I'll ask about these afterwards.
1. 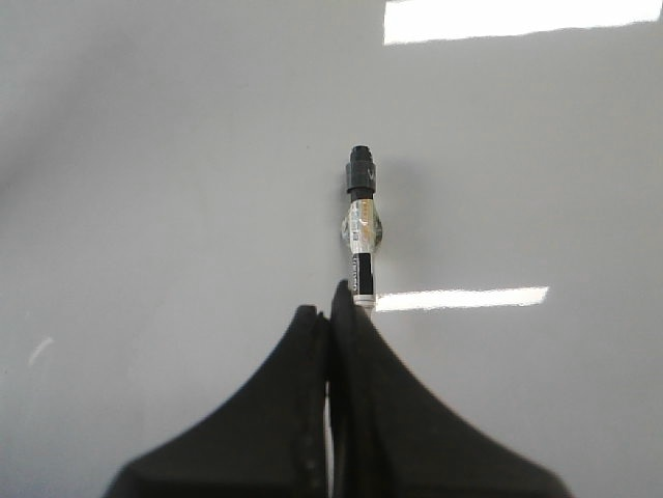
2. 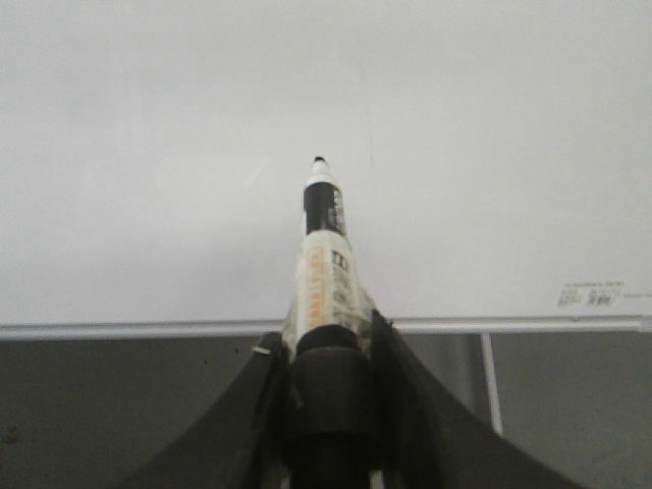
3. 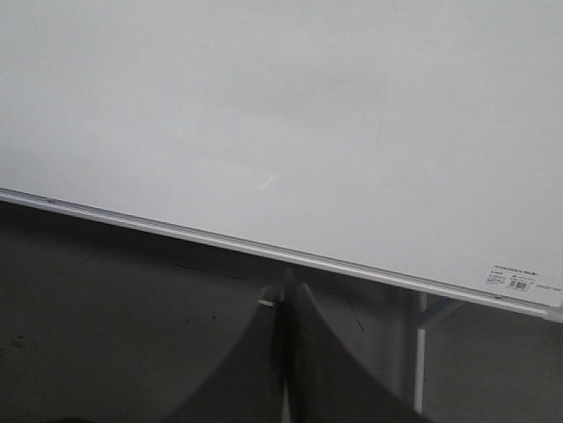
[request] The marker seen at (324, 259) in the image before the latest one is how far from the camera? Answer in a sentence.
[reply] The range from the camera to the marker seen at (324, 259) in the image before the latest one is 12.9 centimeters.
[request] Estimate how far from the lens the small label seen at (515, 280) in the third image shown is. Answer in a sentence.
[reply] The estimated depth of the small label seen at (515, 280) in the third image shown from the camera is 46.6 centimeters.
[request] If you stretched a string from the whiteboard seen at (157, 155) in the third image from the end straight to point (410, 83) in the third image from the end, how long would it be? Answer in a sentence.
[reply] The estimated distance from point (410, 83) in the third image from the end to the whiteboard seen at (157, 155) in the third image from the end is 20.6 centimeters.
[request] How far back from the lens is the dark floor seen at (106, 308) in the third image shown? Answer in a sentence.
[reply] Looking through the camera, the dark floor seen at (106, 308) in the third image shown is about 112.5 centimeters away.
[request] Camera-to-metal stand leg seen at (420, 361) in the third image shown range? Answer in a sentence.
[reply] Looking through the camera, the metal stand leg seen at (420, 361) in the third image shown is about 98.8 centimeters away.
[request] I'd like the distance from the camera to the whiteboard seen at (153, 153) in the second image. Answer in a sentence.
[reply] In camera coordinates, the whiteboard seen at (153, 153) in the second image has a depth of 31.8 centimeters.
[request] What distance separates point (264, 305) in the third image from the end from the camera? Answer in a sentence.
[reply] The z-distance from the camera to point (264, 305) in the third image from the end is 36.5 centimeters.
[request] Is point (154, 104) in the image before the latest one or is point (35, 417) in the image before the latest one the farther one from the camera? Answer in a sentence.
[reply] Seen from the camera, of point (154, 104) in the image before the latest one and point (35, 417) in the image before the latest one the further one is point (35, 417) in the image before the latest one.
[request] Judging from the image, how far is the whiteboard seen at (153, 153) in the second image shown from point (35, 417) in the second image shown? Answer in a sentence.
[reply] As the crow flies, the whiteboard seen at (153, 153) in the second image shown to point (35, 417) in the second image shown is 97.1 centimeters.
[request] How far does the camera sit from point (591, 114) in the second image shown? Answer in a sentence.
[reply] From the look of it, point (591, 114) in the second image shown is 30.4 centimeters from the camera.
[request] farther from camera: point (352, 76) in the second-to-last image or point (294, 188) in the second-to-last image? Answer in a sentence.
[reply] Of the two, point (352, 76) in the second-to-last image and point (294, 188) in the second-to-last image, the farther is point (294, 188) in the second-to-last image.
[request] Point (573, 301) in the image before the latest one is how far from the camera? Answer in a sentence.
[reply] Along the camera's viewing axis, point (573, 301) in the image before the latest one is 40.6 centimeters out.
